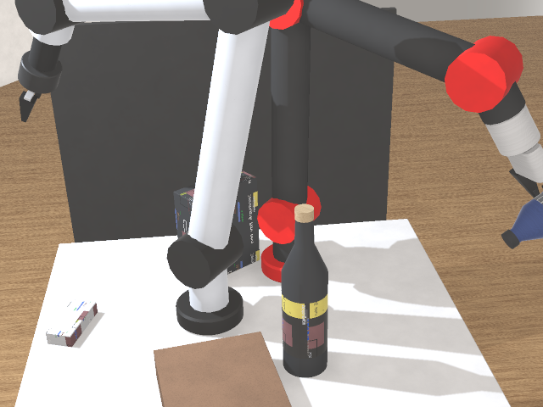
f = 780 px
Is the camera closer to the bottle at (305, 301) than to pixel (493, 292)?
Yes.
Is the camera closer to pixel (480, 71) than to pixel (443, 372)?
Yes.
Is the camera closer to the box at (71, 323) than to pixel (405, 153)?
Yes.
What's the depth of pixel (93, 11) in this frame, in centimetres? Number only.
124
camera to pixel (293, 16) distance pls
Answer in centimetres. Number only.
131
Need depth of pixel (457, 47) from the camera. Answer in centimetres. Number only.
117
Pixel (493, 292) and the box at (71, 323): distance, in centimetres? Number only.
169
